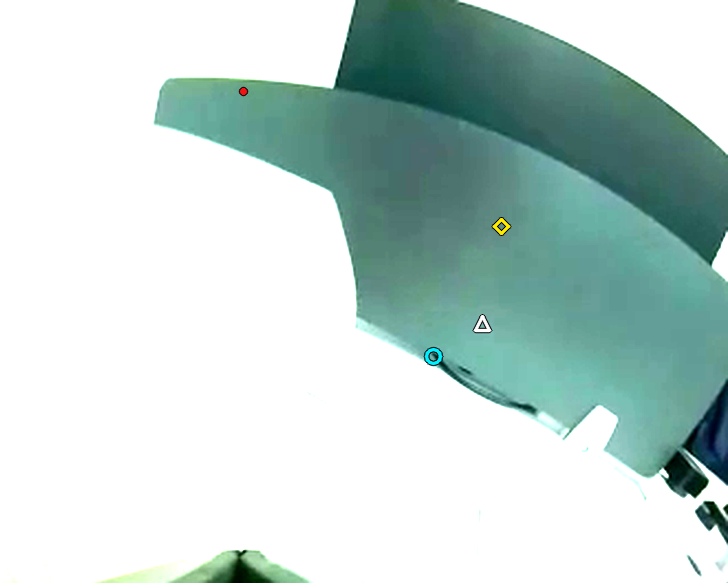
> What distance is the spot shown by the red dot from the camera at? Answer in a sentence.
The spot shown by the red dot sits about 15.8 in away.
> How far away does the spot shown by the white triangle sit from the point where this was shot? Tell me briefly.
15.1 in, roughly.
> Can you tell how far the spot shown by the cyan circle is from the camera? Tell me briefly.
About 16.6 in.
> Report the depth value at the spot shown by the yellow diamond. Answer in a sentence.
It's 14.5 in away.
